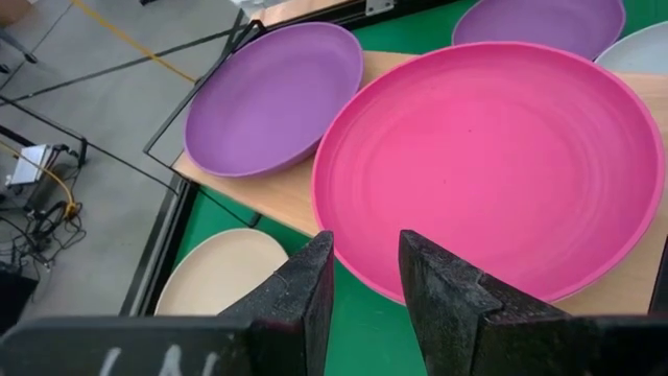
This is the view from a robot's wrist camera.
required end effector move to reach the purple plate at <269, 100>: Left: 8 cm, then up: 2 cm, then forward: 28 cm
